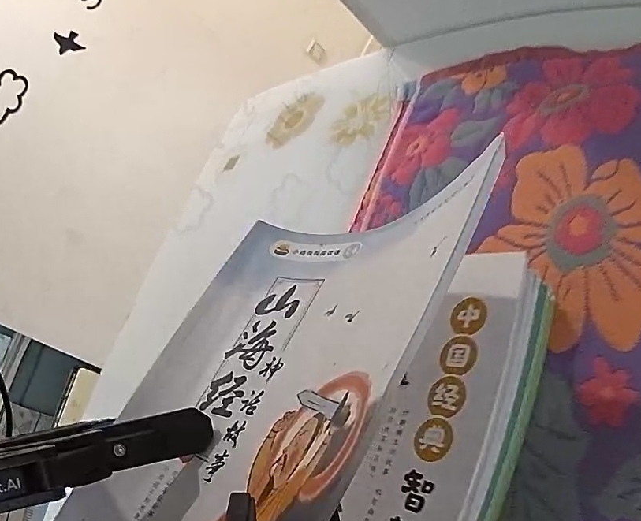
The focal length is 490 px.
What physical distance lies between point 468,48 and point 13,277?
1279 millimetres

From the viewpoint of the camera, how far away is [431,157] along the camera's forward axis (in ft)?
1.089

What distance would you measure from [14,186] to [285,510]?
1.409 metres

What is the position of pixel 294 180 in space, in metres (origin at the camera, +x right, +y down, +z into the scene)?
(-0.024, -0.080, 0.474)

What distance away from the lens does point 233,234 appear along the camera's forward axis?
1.641 ft

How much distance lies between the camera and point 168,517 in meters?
0.161

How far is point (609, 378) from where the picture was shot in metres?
0.181

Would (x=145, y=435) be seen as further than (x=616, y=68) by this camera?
No

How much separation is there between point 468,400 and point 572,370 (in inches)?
2.15

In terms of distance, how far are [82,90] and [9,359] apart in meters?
0.874

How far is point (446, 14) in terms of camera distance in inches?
16.85

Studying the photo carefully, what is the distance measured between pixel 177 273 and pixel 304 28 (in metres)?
1.719

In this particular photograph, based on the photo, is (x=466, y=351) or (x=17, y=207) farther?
(x=17, y=207)

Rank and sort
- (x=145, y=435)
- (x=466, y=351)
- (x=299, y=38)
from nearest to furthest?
(x=145, y=435) < (x=466, y=351) < (x=299, y=38)

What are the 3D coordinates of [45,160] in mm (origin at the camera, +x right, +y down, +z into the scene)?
(-783, -339, 1251)

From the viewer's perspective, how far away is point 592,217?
0.739ft

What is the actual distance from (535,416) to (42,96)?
4.958 feet

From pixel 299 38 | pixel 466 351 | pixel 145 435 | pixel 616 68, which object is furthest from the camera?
pixel 299 38

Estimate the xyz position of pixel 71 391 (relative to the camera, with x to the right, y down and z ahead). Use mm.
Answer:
(-758, 369, 1298)

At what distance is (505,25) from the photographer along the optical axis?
392 millimetres

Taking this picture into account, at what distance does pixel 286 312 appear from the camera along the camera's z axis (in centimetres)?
20.9

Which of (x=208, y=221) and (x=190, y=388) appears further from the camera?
(x=208, y=221)

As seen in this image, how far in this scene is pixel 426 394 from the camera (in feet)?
0.661
